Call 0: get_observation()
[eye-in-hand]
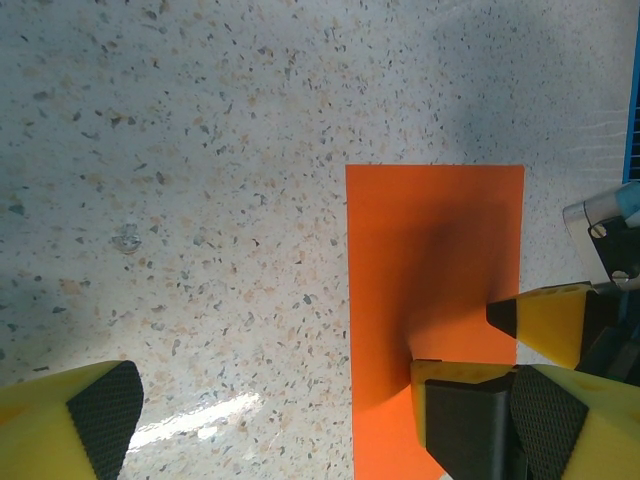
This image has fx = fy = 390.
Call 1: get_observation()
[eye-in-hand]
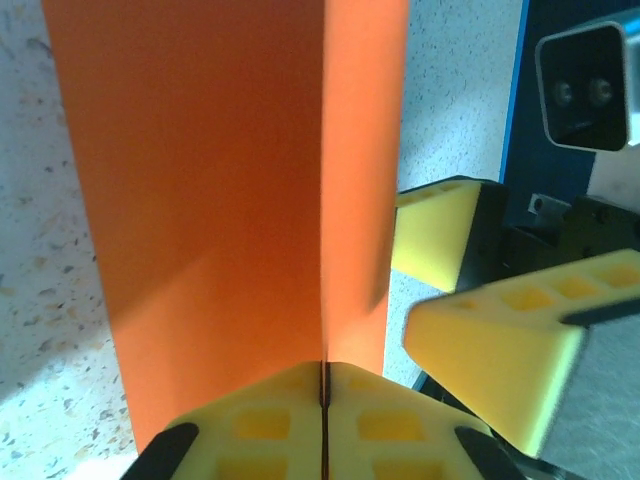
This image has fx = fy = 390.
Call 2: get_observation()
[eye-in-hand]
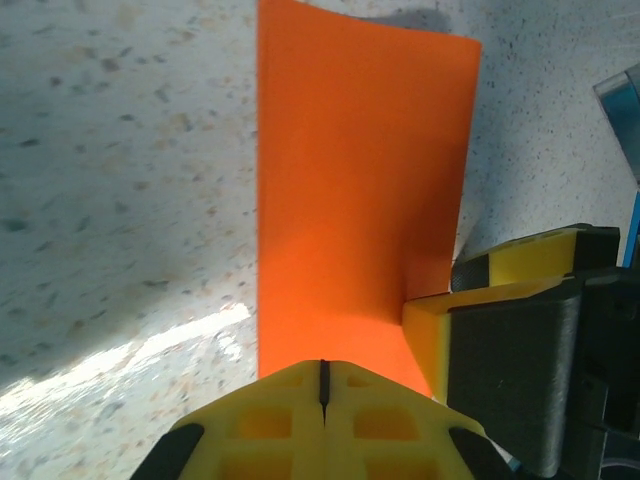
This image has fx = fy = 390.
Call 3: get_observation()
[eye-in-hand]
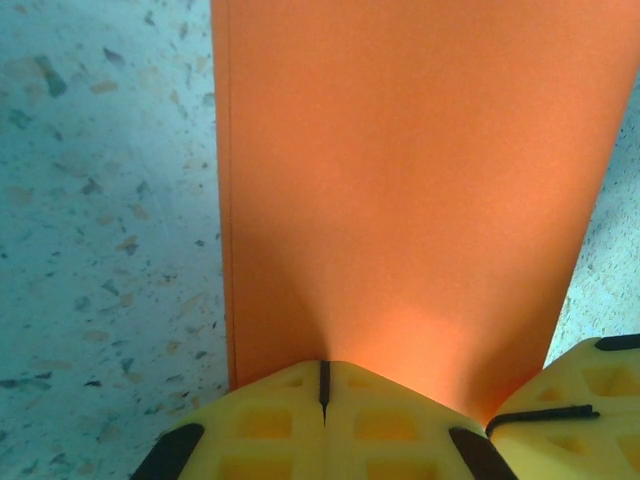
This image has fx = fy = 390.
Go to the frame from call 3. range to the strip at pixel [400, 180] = 9.0 centimeters
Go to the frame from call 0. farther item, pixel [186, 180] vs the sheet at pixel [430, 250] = The sheet at pixel [430, 250]
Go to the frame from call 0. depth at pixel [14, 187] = 9.1 centimeters
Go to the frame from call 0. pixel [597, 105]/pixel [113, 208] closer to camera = Pixel [113, 208]
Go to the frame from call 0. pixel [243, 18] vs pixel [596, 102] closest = Pixel [243, 18]
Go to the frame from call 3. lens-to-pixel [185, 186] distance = 6.3 centimeters
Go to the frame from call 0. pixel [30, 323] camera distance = 9.5 centimeters
